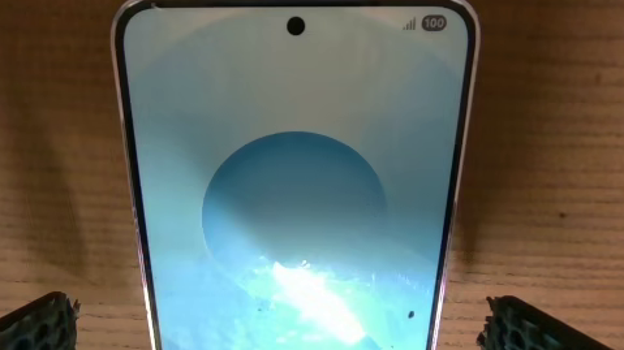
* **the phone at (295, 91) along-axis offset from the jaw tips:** 1.1 centimeters
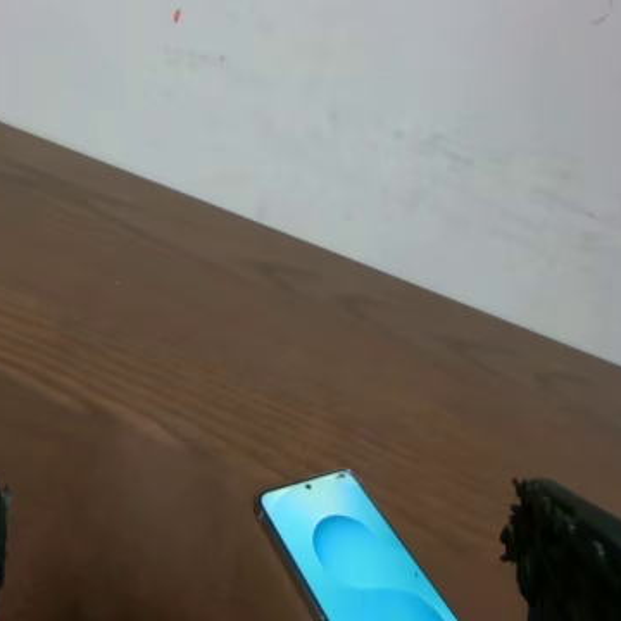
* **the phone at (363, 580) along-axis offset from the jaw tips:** 11.8 centimeters
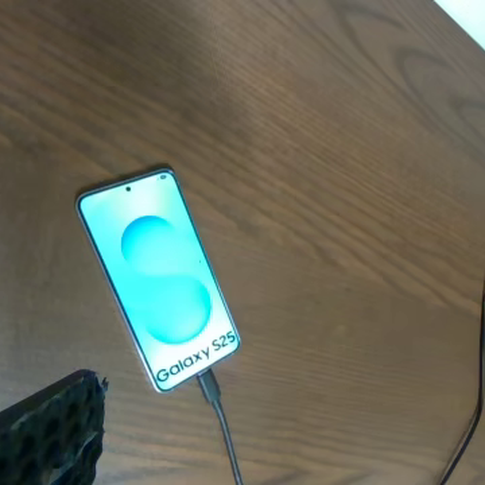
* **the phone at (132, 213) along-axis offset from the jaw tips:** 20.2 centimeters
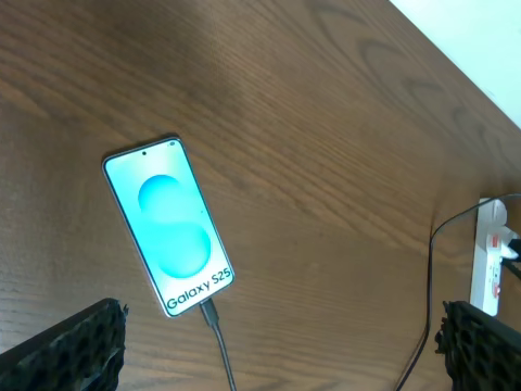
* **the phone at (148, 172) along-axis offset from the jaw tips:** 20.3 centimeters
